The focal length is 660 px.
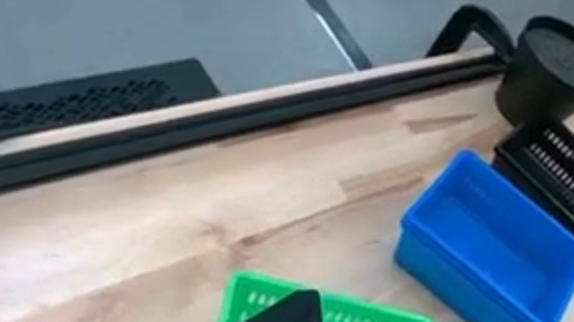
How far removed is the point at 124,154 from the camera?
21.68 inches

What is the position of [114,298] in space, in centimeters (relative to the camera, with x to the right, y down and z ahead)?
(-11.6, 9.7, 48.6)

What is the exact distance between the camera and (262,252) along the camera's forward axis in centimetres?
54.4

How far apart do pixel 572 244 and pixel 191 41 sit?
1.396 meters

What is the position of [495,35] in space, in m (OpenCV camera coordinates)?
(0.254, -0.155, 0.780)

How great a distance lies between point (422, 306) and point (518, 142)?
225 millimetres

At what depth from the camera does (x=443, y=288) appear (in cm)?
54.9

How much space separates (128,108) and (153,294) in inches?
18.26

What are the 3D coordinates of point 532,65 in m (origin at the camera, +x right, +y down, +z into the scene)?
(0.264, -0.105, 0.683)

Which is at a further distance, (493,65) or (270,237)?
(493,65)

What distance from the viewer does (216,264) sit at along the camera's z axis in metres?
0.525

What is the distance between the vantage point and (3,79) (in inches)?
61.23

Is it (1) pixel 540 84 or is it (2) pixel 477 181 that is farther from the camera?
(1) pixel 540 84

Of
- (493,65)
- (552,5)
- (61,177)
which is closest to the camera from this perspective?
(61,177)

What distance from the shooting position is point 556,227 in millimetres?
563

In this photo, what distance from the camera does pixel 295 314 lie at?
96mm

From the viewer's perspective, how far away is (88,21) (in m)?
1.735

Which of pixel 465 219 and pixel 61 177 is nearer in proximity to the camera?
pixel 61 177

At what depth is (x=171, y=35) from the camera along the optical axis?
1798 millimetres

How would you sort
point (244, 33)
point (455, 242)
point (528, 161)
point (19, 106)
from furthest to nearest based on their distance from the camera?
point (244, 33)
point (19, 106)
point (528, 161)
point (455, 242)

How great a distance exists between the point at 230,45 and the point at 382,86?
3.936ft

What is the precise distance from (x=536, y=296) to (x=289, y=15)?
5.099 feet

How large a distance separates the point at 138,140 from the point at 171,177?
0.123 feet
